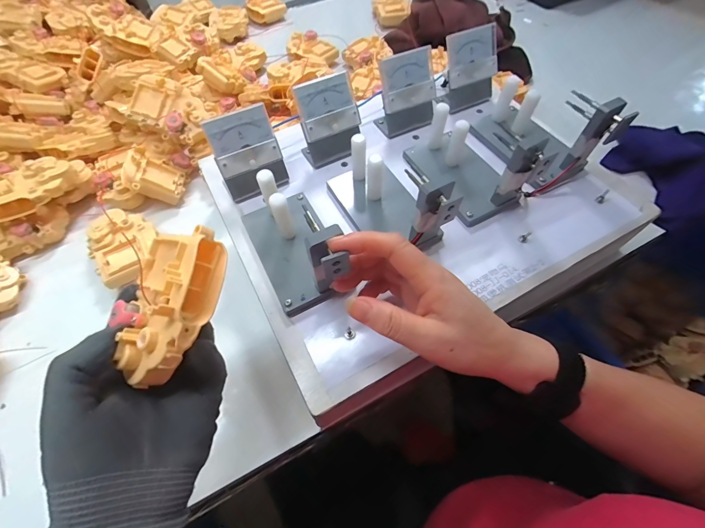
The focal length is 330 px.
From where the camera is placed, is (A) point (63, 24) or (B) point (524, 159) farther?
(A) point (63, 24)

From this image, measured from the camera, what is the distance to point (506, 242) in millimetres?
332

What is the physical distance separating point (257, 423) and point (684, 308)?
1119mm

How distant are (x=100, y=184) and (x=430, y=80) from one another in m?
0.431

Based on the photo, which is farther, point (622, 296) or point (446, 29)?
point (622, 296)

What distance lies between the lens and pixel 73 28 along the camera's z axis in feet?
1.853

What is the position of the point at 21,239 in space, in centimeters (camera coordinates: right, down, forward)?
(-39.1, -2.9, 39.4)

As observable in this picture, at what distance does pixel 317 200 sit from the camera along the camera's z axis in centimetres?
35.6

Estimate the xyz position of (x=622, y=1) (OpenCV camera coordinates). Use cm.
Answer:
(58.7, -57.2, 72.6)

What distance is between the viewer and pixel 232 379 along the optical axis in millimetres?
330

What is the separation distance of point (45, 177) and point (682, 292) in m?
1.300

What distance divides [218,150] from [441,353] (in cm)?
27.8

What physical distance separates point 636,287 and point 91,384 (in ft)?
3.771

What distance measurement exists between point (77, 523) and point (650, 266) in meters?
1.111

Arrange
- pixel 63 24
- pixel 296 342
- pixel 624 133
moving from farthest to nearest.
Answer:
pixel 63 24 > pixel 624 133 > pixel 296 342

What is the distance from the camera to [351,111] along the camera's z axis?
1.203 feet

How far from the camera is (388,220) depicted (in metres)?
0.337

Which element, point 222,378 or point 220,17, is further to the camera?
point 220,17

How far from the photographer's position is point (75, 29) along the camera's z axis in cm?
56.7

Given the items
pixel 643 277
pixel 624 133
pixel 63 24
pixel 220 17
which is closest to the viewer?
pixel 624 133

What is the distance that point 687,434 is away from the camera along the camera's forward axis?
0.236 metres

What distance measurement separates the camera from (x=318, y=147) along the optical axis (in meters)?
0.378

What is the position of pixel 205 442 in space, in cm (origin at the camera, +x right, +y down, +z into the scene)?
(-9.5, 11.5, 21.5)
